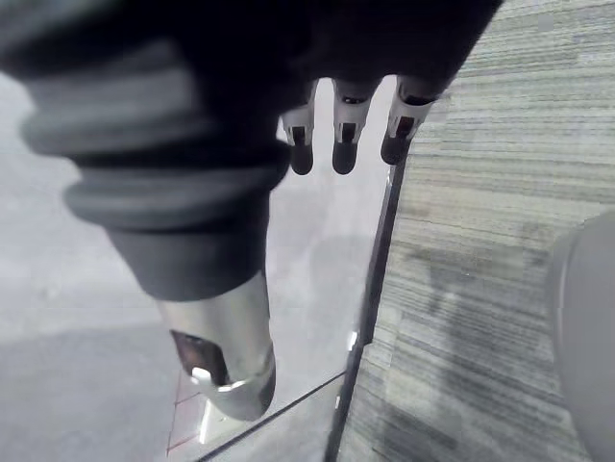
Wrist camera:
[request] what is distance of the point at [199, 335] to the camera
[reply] 2.6 in
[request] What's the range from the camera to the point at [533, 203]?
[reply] 20.4 in
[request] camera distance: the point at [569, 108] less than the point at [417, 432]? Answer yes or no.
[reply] yes
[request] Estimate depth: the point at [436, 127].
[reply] 24.8 in
